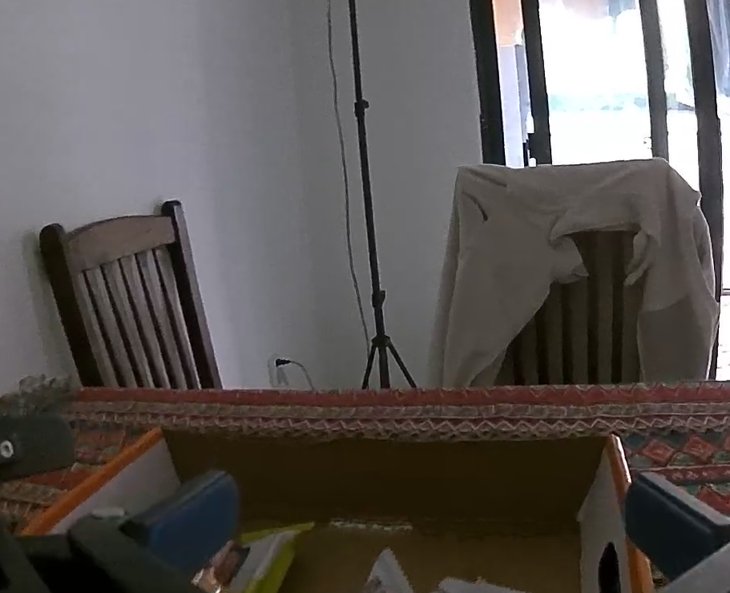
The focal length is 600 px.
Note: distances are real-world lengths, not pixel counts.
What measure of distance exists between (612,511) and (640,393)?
0.303 metres

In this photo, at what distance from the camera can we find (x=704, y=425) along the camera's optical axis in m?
0.459

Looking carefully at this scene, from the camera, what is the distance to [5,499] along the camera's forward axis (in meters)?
0.465

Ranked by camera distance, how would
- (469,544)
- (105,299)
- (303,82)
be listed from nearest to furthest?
(469,544) < (105,299) < (303,82)

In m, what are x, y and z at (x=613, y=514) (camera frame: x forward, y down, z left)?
(0.277, 0.114, -0.128)

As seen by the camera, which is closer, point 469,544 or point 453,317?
point 469,544

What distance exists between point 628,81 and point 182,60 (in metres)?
1.416

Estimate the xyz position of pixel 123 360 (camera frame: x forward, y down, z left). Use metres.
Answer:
(0.991, 0.106, 0.431)

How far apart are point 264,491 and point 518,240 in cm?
82.1

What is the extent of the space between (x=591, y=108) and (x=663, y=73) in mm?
284

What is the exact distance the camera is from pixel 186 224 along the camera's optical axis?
4.073ft

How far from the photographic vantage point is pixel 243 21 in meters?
1.531

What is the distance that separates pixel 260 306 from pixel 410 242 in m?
0.541

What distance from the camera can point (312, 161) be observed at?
6.321 feet

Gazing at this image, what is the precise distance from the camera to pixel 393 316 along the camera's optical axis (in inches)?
75.32

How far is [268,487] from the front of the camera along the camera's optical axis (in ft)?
1.349

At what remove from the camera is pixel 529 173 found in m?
1.097

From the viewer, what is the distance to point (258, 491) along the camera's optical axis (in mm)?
415

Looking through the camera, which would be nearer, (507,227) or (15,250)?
(15,250)

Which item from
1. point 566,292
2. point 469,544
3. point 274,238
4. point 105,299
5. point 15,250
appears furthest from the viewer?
point 274,238

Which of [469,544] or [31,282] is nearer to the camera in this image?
[469,544]

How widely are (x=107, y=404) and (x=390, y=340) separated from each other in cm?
122.9

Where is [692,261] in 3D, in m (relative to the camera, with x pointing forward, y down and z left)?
(0.956, -0.071, -0.585)
